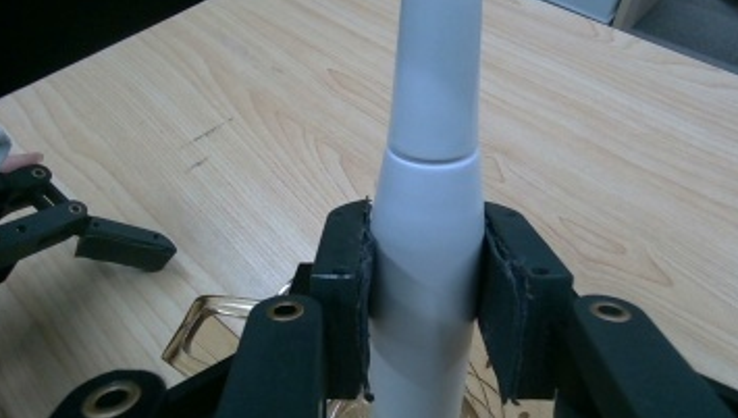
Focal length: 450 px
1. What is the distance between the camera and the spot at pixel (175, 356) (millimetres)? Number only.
212
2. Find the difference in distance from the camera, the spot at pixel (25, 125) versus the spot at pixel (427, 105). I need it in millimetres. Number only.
239
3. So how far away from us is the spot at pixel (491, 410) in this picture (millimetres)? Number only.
187
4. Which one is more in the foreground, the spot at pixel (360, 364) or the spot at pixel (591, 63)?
spot at pixel (360, 364)
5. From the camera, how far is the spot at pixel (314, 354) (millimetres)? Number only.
61
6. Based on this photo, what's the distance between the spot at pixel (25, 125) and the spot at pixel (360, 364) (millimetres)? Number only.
344
